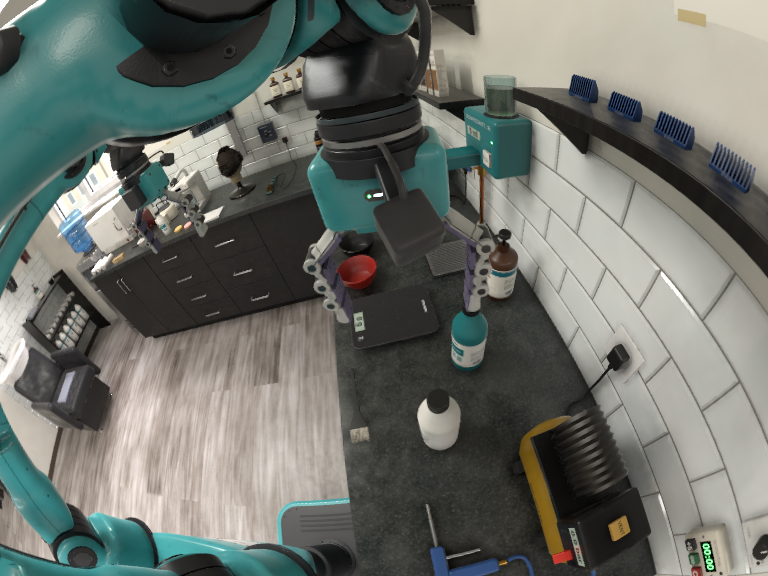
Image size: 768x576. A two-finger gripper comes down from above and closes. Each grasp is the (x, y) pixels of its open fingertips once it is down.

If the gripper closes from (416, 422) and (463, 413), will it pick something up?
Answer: Yes

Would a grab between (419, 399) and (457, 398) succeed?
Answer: Yes

